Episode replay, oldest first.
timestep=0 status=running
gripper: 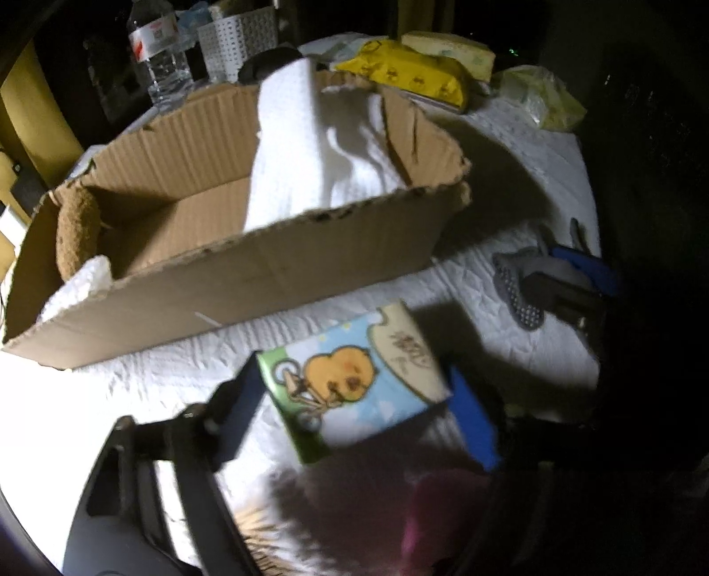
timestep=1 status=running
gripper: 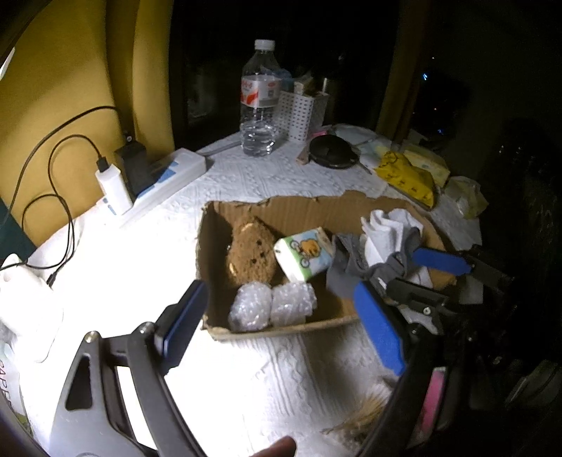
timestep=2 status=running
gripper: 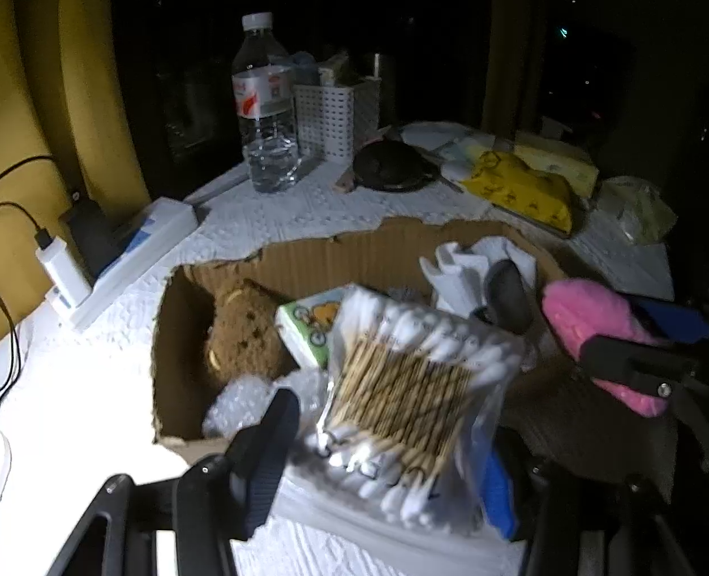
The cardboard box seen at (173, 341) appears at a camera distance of 7.7 inches.
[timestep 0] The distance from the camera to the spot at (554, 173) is 7.9 inches.
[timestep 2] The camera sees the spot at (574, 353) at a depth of 4.7 inches.
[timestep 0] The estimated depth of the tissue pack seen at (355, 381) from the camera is 3.7 inches.
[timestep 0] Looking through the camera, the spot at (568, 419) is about 4.1 inches away.
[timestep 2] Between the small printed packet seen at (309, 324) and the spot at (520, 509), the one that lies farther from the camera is the small printed packet seen at (309, 324).
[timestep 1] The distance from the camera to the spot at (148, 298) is 7.5 inches.
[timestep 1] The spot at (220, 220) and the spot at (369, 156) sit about 14.5 inches from each other.
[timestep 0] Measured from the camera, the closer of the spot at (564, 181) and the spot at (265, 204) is the spot at (265, 204).
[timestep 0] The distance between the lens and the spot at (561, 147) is 9.1 inches.
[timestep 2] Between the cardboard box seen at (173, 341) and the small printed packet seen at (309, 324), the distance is 3.5 inches.
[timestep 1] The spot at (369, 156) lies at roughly 17.0 inches from the camera.
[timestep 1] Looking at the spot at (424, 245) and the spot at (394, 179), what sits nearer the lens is the spot at (424, 245).
